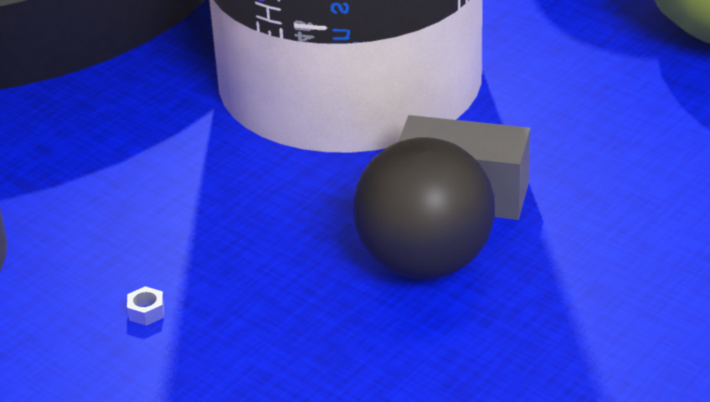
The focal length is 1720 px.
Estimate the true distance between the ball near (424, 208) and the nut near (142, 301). roughly 8.5 cm
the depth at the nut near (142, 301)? Somewhere near 48.2 cm.
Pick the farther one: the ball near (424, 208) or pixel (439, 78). Probably pixel (439, 78).
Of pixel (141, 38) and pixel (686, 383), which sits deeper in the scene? Pixel (141, 38) is more distant.
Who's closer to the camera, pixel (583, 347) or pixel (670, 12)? Pixel (583, 347) is closer to the camera.
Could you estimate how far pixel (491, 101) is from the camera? 55.8 cm or so.
